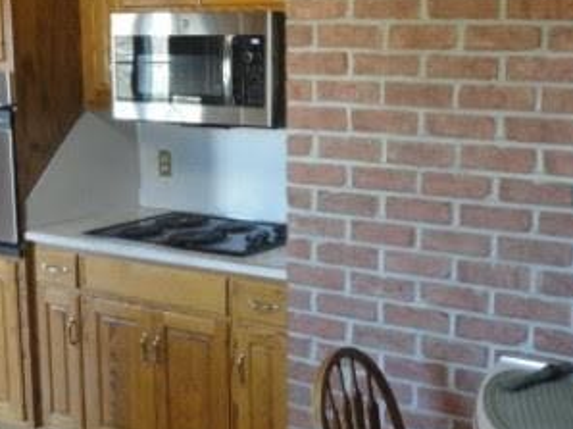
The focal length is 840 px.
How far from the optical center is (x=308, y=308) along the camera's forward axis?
241cm

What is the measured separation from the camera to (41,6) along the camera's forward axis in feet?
10.1

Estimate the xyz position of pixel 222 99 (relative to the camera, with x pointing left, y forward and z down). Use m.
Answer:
(0.20, 2.72, -0.37)

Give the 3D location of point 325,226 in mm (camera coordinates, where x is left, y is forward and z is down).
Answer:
(-112, 2332, 32)

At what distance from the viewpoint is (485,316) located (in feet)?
6.89

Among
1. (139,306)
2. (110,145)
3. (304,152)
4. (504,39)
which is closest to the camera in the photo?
(504,39)

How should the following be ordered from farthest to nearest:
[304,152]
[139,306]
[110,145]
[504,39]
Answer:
[110,145]
[139,306]
[304,152]
[504,39]

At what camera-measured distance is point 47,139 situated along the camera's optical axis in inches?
125

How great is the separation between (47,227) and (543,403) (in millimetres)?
2037

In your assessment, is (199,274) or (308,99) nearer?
(308,99)

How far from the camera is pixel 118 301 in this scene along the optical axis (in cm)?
295

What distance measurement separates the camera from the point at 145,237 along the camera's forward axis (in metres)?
3.01

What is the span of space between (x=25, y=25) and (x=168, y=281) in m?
1.04

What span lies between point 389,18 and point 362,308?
2.58 feet

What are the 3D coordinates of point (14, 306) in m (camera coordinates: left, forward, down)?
(0.98, 3.21, 0.34)

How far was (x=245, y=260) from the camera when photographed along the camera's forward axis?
8.71 feet

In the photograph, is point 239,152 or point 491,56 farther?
point 239,152

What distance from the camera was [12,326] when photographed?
3.22 meters

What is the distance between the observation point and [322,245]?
2.35 metres

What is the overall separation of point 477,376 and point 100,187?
1840 mm

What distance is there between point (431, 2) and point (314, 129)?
480 mm

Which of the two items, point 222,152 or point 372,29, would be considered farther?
point 222,152

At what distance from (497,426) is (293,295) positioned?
930mm
